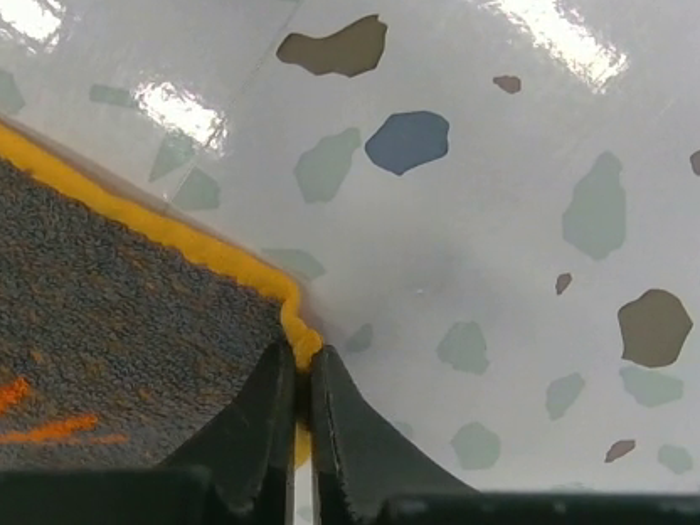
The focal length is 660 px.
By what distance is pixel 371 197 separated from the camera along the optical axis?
0.435 ft

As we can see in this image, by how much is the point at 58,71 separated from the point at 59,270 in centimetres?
4.1

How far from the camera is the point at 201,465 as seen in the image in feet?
0.256

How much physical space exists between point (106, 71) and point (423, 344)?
0.086m

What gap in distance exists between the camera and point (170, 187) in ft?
0.427

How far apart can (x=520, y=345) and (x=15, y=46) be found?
0.119 m

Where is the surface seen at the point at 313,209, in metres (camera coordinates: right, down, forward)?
(-0.007, -0.011, 0.134)

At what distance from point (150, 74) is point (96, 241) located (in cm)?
3.6

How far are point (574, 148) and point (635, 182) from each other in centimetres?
1.5

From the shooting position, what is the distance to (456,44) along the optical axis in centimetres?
11.9

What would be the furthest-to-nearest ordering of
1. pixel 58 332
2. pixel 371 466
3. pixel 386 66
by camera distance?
pixel 58 332
pixel 386 66
pixel 371 466

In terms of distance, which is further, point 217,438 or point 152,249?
point 152,249

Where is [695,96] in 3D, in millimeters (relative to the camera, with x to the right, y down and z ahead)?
(63, -30, 125)

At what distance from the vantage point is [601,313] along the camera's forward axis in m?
0.147

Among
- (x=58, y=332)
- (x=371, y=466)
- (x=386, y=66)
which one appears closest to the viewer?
(x=371, y=466)

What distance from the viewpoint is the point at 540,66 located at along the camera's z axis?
0.399ft

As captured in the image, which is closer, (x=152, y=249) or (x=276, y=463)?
(x=276, y=463)

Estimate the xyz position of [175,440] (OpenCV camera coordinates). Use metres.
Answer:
(-0.042, 0.043, 0.156)

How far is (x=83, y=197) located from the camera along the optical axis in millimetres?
129

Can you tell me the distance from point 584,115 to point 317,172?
0.051 metres

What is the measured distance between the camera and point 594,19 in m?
0.118

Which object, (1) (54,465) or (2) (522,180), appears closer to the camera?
(2) (522,180)

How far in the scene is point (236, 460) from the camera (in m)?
0.080
